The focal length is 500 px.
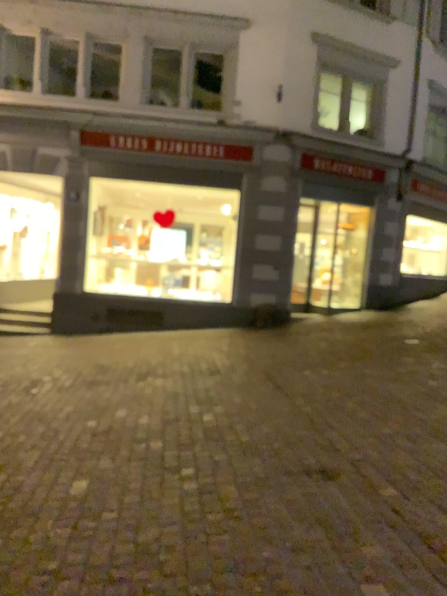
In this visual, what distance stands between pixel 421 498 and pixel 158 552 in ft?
4.54

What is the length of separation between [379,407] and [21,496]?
2.80m

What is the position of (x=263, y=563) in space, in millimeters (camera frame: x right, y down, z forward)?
(168, 1132, 2084)

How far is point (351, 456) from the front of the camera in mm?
3193

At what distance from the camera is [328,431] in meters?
3.66

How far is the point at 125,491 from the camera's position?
281 cm

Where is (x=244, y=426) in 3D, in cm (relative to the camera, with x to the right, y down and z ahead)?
(17, 103, 383)

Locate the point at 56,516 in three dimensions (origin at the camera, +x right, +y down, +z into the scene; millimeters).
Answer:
(-847, 1145, 2543)

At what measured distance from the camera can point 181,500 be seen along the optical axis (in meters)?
2.67

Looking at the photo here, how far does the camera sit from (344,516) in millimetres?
2439

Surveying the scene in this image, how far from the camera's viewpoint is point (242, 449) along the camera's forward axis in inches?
132

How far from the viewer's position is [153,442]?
141 inches

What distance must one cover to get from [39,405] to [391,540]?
346 centimetres

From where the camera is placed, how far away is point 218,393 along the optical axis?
15.8ft

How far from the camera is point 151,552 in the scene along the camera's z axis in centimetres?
220
